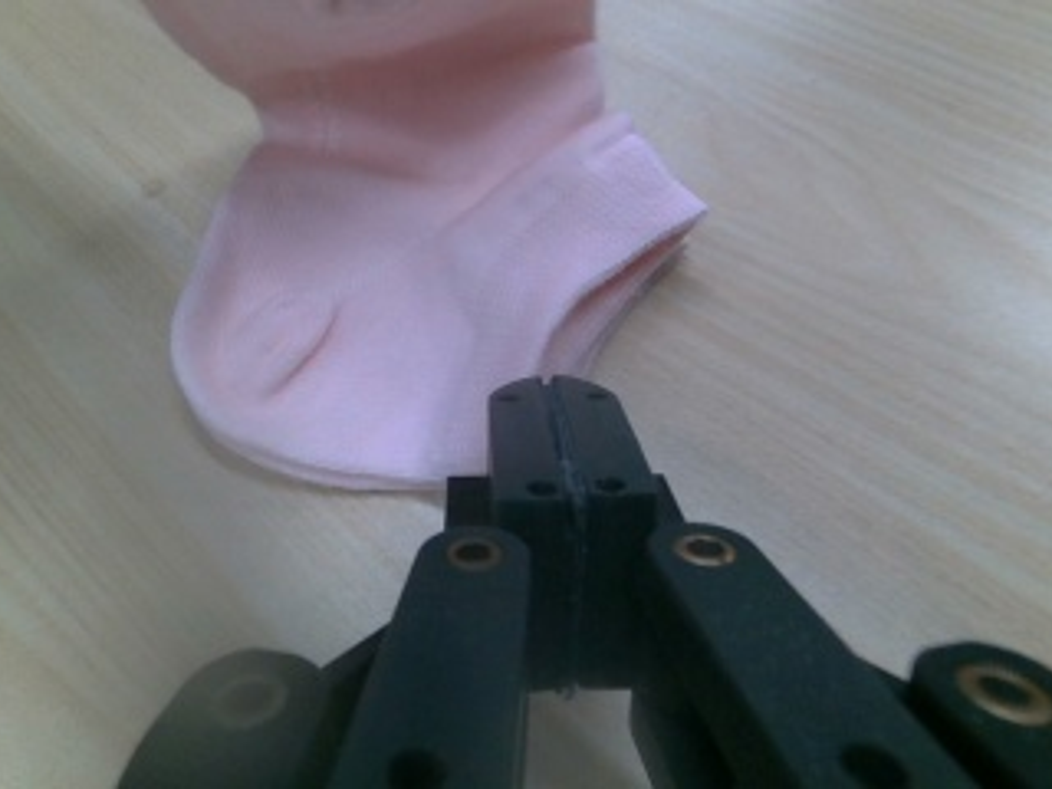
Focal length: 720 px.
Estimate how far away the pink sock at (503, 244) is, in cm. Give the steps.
True size ≈ 9.6 cm
Endpoints: (205, 244), (675, 244)
Size in pixels = 675 - 205 = 470 px
Depth = focal length × true size / size in pixels = 720 × 9.6 / 470 = 14.7 cm
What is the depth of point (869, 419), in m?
0.124
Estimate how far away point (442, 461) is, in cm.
10.5
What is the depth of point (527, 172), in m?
0.147
